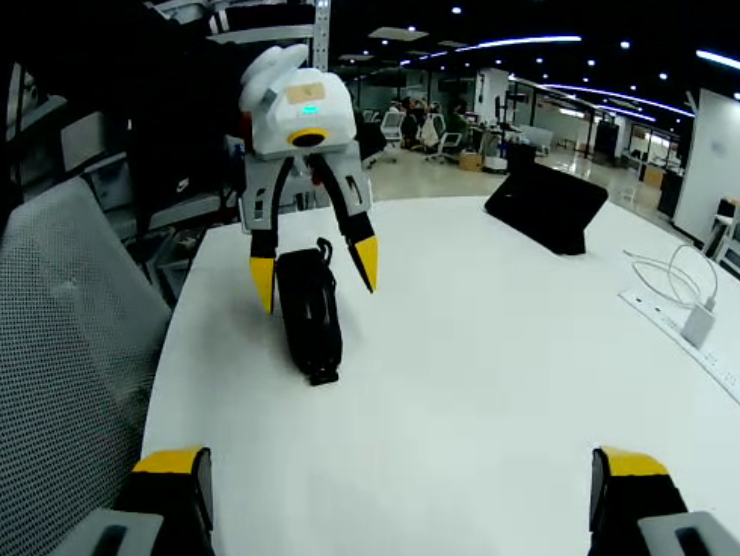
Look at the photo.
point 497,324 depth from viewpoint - 0.313 m
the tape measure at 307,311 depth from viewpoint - 0.241 m
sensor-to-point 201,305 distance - 0.351 m
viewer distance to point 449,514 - 0.151 m
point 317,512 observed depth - 0.156 m
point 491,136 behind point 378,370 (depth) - 4.208 m
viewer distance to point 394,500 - 0.162 m
